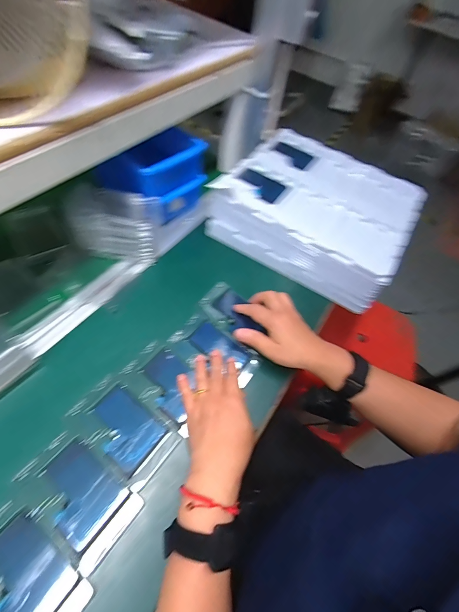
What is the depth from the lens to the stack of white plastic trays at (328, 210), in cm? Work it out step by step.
Edge pixels: (210, 182), (394, 274)
Real size parallel to the image plane ≈ 40.5 cm
Size in pixels = √((394 - 210)² + (274 - 182)²) = 206 px
Focal length ≈ 290 px
Distance from the camera = focal length · real size / size in pixels = 290 · 40.5 / 206 = 57.0 cm
